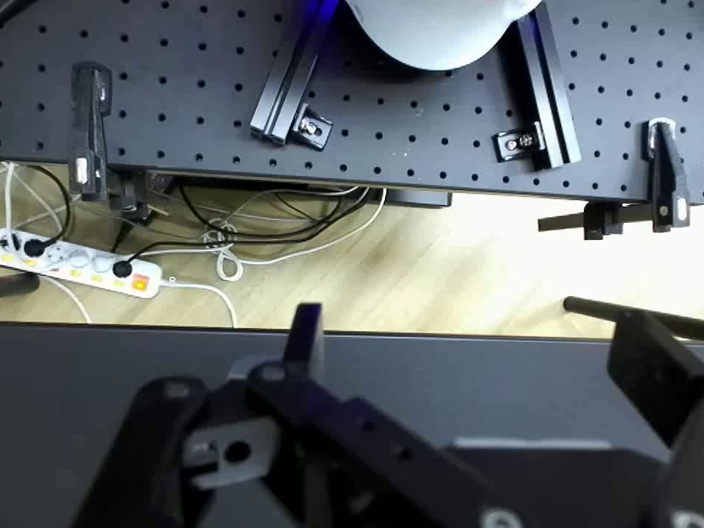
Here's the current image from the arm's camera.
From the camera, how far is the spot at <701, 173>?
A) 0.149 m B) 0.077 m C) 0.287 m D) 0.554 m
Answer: D
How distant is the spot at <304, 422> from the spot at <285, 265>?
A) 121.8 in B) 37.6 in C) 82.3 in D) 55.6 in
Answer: D
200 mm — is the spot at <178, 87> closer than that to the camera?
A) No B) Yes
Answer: A
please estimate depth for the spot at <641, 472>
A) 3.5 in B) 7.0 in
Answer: A
